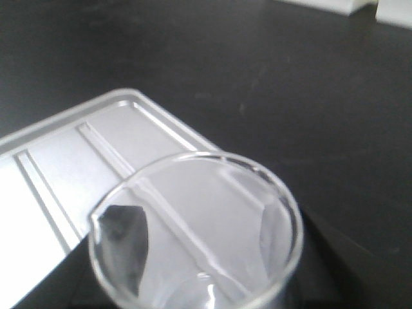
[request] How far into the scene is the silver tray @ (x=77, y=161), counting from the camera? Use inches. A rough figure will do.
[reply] ~9 inches
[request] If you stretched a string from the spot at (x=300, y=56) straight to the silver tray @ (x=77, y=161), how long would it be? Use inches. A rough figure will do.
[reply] ~9 inches
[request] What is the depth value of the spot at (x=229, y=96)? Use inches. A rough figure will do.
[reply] ~11 inches
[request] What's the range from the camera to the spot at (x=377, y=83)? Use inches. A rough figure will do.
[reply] ~11 inches
